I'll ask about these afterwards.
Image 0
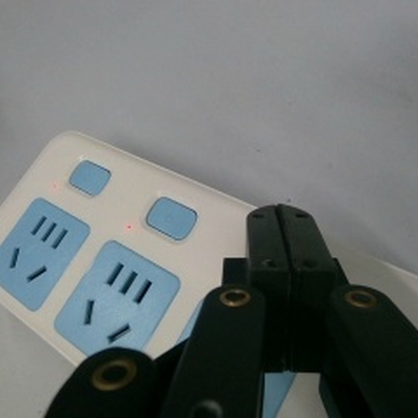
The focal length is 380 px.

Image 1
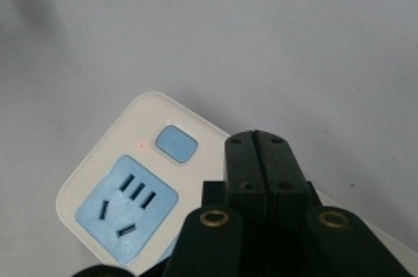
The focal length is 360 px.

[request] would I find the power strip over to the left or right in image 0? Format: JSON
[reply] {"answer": "left"}
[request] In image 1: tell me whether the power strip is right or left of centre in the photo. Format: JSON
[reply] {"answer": "left"}
